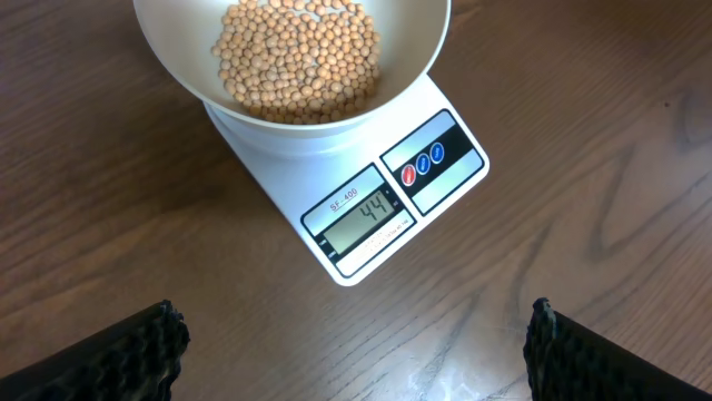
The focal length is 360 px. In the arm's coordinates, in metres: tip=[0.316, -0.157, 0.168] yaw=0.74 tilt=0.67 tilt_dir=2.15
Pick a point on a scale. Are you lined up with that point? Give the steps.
Scale: pixel (367, 217)
Going straight down, the gripper lands at: (327, 294)
Gap right in the image ≈ 0.027 m
Gap up in the image ≈ 0.054 m
Image right, in the arm's axes = (cos(yaw), sin(yaw)) = (cos(0.74), sin(0.74)) = (0.738, 0.674)
Image up, in the arm's axes = (-sin(yaw), cos(yaw)) = (-0.674, 0.738)
Move = gap right × image right + gap up × image up = 0.027 × (0.738, 0.674) + 0.054 × (-0.674, 0.738) = (-0.016, 0.058) m
Target = tip + move = (0.316, -0.157) + (-0.016, 0.058) = (0.300, -0.099) m
Distance to move = √((-0.016)² + 0.058²) = 0.060 m
Lined up (within 0.02 m)? 0.060 ≥ 0.02, so no
